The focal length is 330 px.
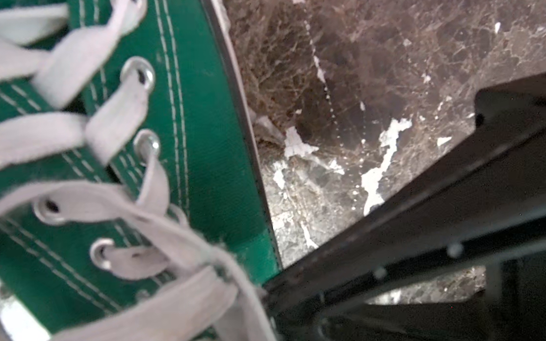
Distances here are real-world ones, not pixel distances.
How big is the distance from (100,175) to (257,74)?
7.5 centimetres

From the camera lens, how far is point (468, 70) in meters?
0.18

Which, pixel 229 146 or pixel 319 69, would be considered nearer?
pixel 229 146

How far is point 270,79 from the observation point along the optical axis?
0.446ft

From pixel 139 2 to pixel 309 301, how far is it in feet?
0.26

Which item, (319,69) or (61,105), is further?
(319,69)

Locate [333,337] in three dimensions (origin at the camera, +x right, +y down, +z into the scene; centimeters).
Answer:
(1.5, 3.9, 7.9)

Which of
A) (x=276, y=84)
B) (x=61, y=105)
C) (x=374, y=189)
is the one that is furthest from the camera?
(x=374, y=189)

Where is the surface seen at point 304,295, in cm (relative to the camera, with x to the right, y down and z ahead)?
(0.7, 2.8, 7.7)

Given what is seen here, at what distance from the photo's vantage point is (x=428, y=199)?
74mm

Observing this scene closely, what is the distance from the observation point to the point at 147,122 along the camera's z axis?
0.09 m

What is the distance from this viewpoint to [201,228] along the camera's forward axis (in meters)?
0.11

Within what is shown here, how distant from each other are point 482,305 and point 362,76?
0.324 feet

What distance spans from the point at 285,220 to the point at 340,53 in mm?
72

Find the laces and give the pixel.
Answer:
(117, 332)

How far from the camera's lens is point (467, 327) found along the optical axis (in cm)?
8.8

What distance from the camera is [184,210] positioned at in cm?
10.3

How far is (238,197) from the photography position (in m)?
0.11
